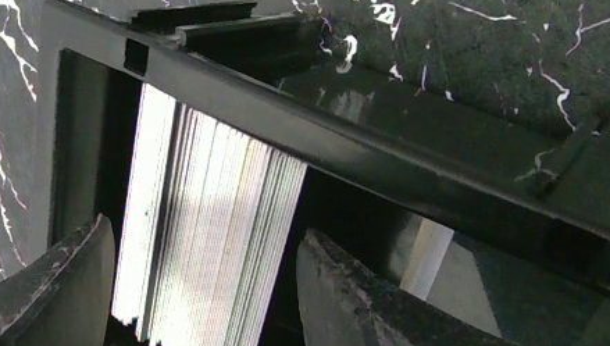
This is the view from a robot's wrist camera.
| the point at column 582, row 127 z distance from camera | 15 cm. |
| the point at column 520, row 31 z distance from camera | 16 cm. |
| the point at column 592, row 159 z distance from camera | 13 cm. |
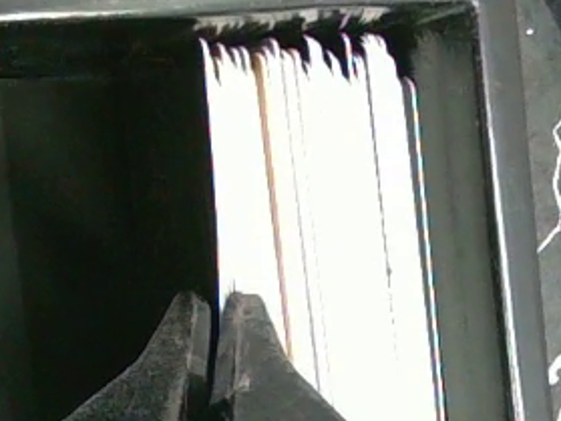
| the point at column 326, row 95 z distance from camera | 15 cm. |
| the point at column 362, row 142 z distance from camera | 16 cm. |
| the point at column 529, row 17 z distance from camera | 24 cm. |
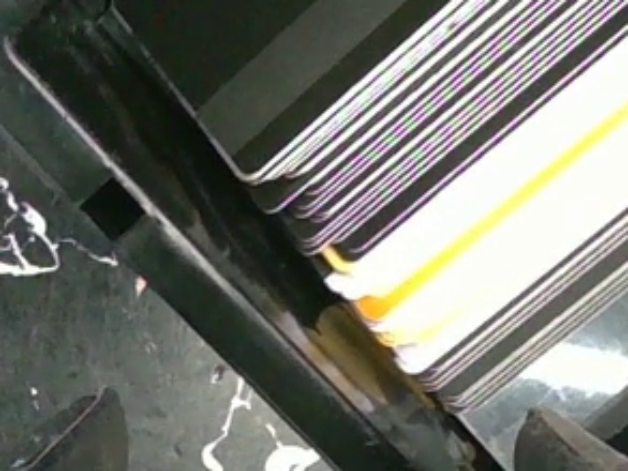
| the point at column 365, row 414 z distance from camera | 15 cm. |
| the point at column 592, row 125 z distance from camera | 17 cm. |
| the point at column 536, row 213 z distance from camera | 18 cm. |
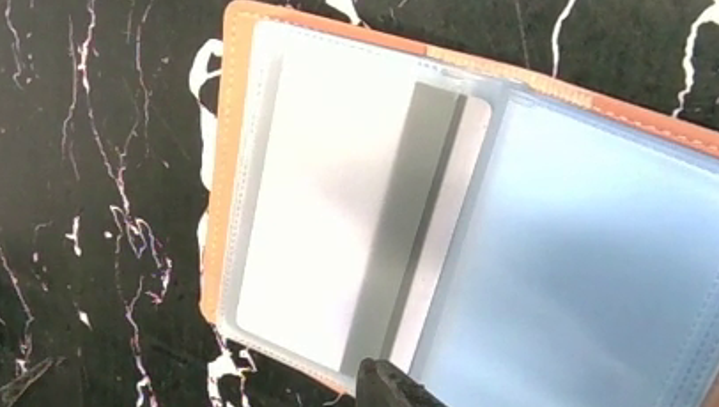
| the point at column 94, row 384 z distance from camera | 30 cm. |
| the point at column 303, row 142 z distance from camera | 21 cm. |
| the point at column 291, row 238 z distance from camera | 22 cm. |
